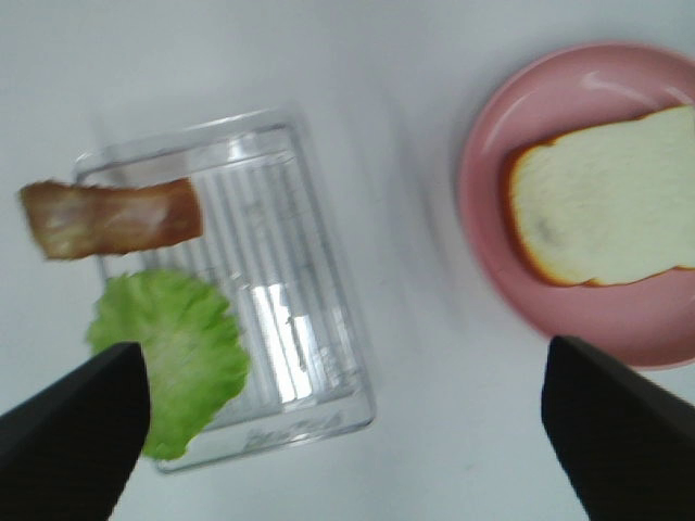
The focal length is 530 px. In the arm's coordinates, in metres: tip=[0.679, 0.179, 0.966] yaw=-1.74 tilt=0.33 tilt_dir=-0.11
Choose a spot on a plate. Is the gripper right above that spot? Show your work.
Plate: at (604, 81)
Going straight down, the gripper lands at: (344, 273)
Offset right in the picture ≈ 0.164 m
Offset up in the picture ≈ 0.127 m
Picture right, in the arm's axes = (cos(yaw), sin(yaw)) = (cos(-1.74), sin(-1.74)) = (-0.168, -0.986)
Picture up, in the arm's axes = (-sin(yaw), cos(yaw)) = (0.986, -0.168)
Move = offset right × picture right + offset up × picture up = 0.164 × (-0.168, -0.986) + 0.127 × (0.986, -0.168) = (0.098, -0.183) m
Goal = tip + move = (0.679, 0.179) + (0.098, -0.183) = (0.777, -0.004) m
Distance to move = √(0.098² + (-0.183)²) = 0.208 m
Lined up (within 0.02 m)? 0.208 ≥ 0.02, so no
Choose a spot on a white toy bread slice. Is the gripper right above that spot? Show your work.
White toy bread slice: at (602, 195)
Going straight down, the gripper lands at: (344, 273)
Offset right in the picture ≈ 0.155 m
Offset up in the picture ≈ 0.054 m
Picture right, in the arm's axes = (cos(yaw), sin(yaw)) = (cos(-1.74), sin(-1.74)) = (-0.168, -0.986)
Picture up, in the arm's axes = (-sin(yaw), cos(yaw)) = (0.986, -0.168)
Move = offset right × picture right + offset up × picture up = 0.155 × (-0.168, -0.986) + 0.054 × (0.986, -0.168) = (0.027, -0.162) m
Goal = tip + move = (0.679, 0.179) + (0.027, -0.162) = (0.706, 0.017) m
Distance to move = √(0.027² + (-0.162)²) = 0.164 m
Lined up (within 0.02 m)? 0.164 ≥ 0.02, so no
